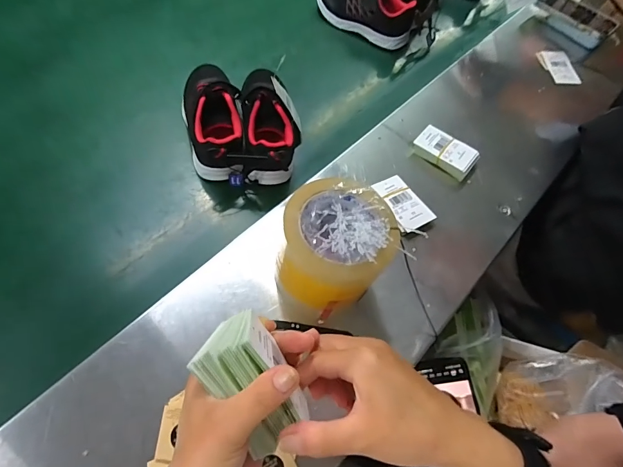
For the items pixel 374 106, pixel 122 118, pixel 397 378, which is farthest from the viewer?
pixel 374 106

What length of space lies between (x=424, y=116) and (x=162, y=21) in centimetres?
48.4

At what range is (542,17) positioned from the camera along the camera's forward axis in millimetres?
809

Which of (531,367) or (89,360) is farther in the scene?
(531,367)

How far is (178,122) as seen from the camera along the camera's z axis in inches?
20.88

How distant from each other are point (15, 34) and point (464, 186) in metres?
0.773

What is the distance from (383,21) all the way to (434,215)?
399 millimetres

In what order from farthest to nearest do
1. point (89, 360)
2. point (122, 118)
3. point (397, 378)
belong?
point (122, 118) → point (89, 360) → point (397, 378)

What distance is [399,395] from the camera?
9.35 inches

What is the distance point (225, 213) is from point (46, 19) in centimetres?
52.2

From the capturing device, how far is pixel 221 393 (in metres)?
0.227

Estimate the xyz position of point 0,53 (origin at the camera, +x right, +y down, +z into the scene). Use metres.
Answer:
(-0.508, -0.294, 0.563)

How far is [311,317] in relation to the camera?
0.412 m

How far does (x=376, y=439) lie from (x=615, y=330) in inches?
24.26

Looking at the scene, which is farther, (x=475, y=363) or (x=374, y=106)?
(x=374, y=106)

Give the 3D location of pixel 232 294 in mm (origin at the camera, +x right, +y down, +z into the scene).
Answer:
(-89, 68, 408)

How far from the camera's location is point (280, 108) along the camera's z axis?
0.492m

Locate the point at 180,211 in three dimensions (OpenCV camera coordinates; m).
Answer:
(-0.172, -0.028, 0.471)

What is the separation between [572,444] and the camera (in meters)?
0.415

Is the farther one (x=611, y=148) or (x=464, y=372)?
(x=611, y=148)

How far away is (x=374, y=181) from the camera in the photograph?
527mm

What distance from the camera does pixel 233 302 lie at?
0.403 meters

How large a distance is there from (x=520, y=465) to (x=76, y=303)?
43.4cm
